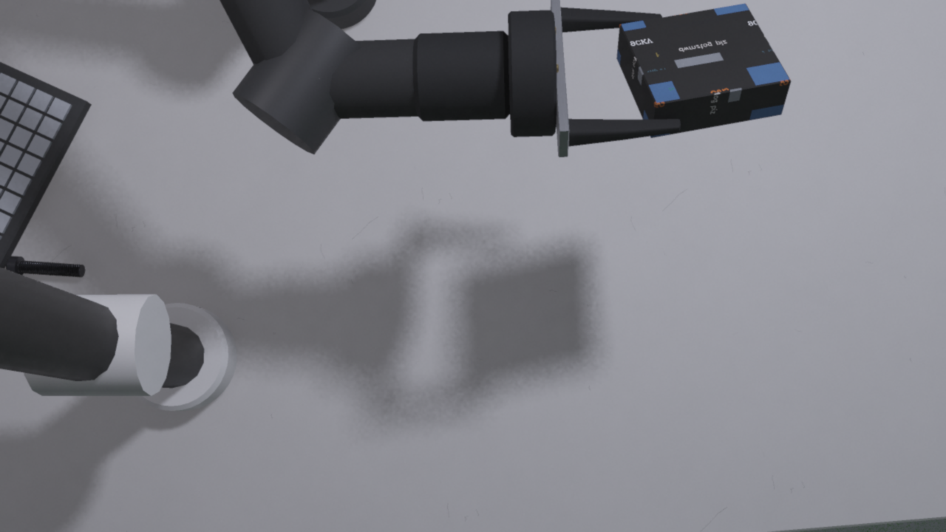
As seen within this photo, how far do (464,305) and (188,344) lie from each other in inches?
9.30

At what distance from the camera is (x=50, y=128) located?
86.2cm

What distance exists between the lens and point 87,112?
881 millimetres

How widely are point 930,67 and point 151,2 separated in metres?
0.719

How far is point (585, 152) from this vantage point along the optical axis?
862 millimetres

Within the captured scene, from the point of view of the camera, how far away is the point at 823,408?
823mm

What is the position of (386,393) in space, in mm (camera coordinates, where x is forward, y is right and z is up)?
(835, -76, -112)

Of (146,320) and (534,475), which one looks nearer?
(146,320)

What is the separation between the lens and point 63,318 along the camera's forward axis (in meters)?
0.550

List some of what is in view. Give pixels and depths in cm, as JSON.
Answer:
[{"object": "box", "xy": [702, 68], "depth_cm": 56.6}]

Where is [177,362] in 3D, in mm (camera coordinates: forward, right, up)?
(747, -231, -75)

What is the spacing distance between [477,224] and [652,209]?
156mm

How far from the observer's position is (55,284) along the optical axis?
2.816 ft

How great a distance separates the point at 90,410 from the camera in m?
0.841

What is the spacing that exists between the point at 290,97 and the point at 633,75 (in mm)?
208

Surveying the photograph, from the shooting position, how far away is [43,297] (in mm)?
530

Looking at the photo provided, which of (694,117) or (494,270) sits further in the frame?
(494,270)
